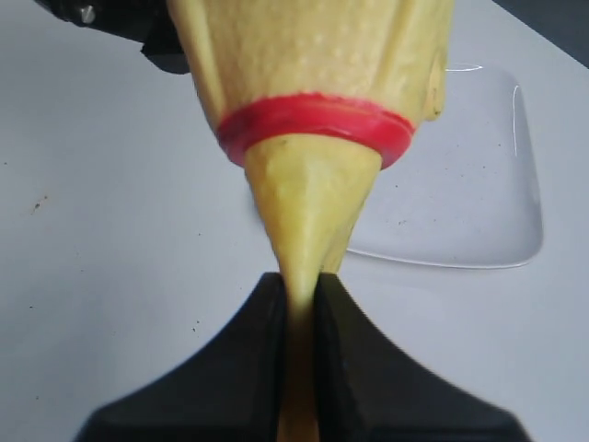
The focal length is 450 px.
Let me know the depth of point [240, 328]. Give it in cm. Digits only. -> 8.6
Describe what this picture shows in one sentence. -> A yellow object with a red band is close to the camera, above black gripper parts, with a pale rounded tray or plate on a white surface behind it.
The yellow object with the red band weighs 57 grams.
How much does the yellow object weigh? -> 57 grams
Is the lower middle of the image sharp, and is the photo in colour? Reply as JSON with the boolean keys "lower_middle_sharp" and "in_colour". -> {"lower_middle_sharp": false, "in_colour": true}
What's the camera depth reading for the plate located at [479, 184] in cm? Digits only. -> 40.8
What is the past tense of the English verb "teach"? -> Taught
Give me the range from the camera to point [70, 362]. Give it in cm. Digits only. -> 32.2
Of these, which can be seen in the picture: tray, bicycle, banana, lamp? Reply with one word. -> Tray
